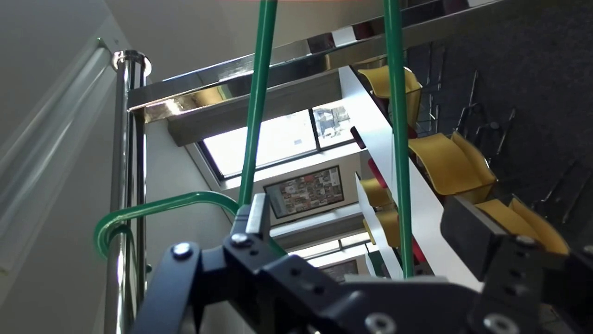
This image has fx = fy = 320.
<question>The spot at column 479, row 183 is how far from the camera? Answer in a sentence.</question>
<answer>From where the picture was taken, the spot at column 479, row 183 is about 1.8m away.</answer>
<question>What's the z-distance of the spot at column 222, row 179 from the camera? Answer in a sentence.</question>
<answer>From where the picture was taken, the spot at column 222, row 179 is about 5.0m away.</answer>
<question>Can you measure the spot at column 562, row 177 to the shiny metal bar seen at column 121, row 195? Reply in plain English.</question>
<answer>Straight-line distance, the spot at column 562, row 177 to the shiny metal bar seen at column 121, row 195: 2.4m.</answer>
